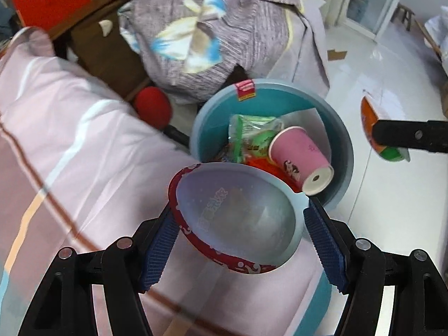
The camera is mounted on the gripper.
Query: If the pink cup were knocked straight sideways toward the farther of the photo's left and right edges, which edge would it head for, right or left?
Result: Left.
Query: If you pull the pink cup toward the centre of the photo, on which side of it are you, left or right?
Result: Left.
